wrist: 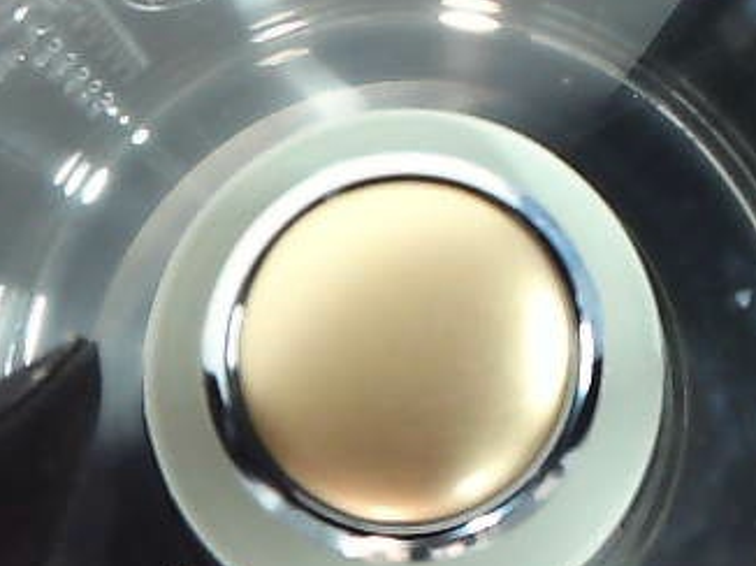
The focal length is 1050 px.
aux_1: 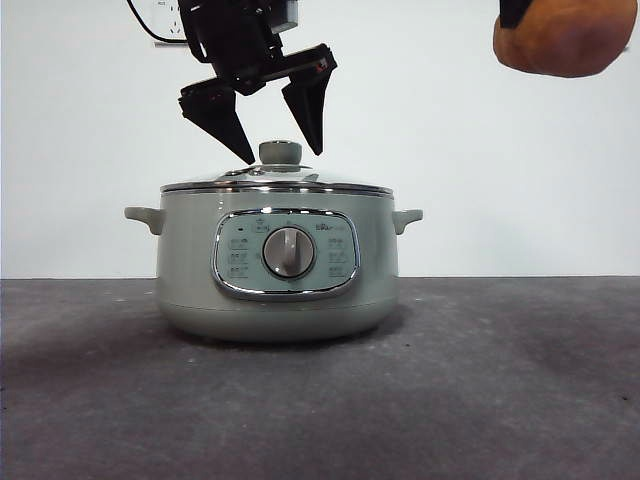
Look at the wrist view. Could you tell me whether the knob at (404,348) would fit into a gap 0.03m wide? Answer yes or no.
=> No.
